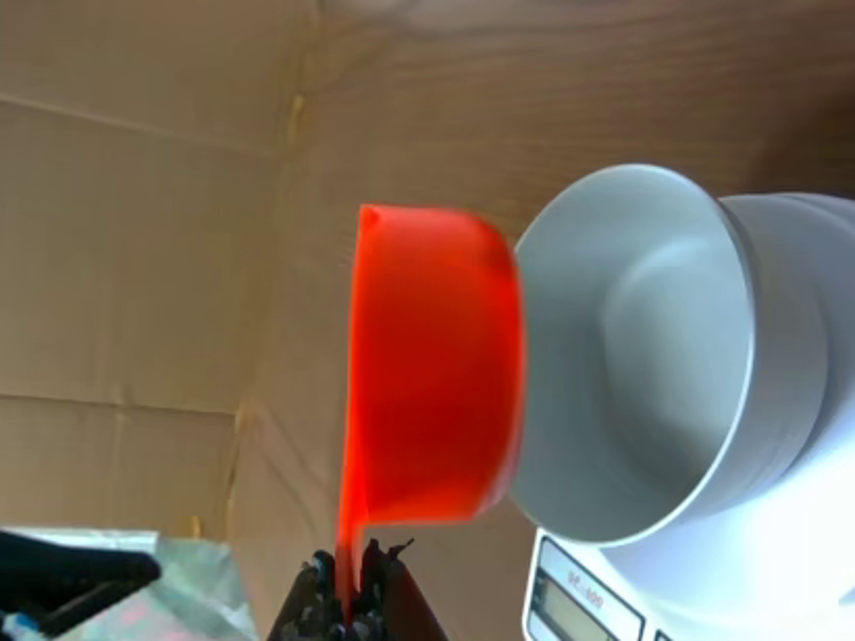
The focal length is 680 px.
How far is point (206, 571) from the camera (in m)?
1.097
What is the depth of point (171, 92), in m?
0.881
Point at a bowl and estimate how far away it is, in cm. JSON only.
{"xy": [675, 323], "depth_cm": 23.7}
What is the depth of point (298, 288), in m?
0.835
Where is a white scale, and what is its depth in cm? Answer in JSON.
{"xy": [747, 633], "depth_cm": 21.9}
